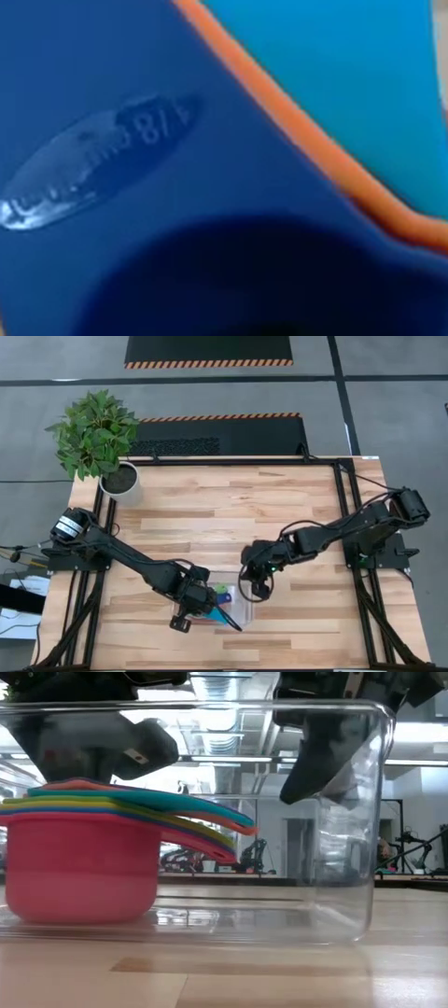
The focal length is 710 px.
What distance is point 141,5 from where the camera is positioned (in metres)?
0.094

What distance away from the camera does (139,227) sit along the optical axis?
0.091 m

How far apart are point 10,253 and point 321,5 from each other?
0.181 feet

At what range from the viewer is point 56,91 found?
9.3 centimetres

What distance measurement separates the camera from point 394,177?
10.0 cm

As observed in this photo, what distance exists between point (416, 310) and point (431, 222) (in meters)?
0.012

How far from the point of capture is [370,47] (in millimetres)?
103

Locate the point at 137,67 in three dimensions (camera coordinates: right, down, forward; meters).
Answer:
(-0.011, -0.013, 0.093)

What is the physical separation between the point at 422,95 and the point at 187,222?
1.53 inches

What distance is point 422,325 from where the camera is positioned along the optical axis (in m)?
0.091

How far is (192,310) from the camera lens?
91 mm

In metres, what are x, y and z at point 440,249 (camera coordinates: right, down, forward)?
(0.029, 0.011, 0.095)

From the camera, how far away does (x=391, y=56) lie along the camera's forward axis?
103mm

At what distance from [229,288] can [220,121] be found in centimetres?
2.1

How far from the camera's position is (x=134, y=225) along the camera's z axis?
0.298 ft

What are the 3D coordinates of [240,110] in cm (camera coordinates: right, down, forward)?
(0.2, -0.7, 9.2)

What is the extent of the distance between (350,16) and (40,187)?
0.049m
